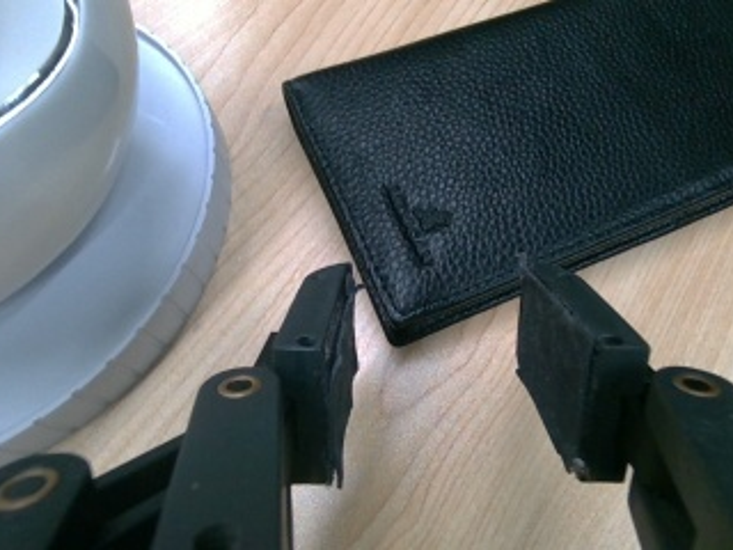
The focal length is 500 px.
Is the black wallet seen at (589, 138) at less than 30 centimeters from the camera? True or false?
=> True
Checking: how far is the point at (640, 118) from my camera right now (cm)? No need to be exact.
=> The camera is separated from the point at (640, 118) by 15 centimeters.
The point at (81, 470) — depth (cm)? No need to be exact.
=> The distance between the lens and the point at (81, 470) is 6 centimeters.
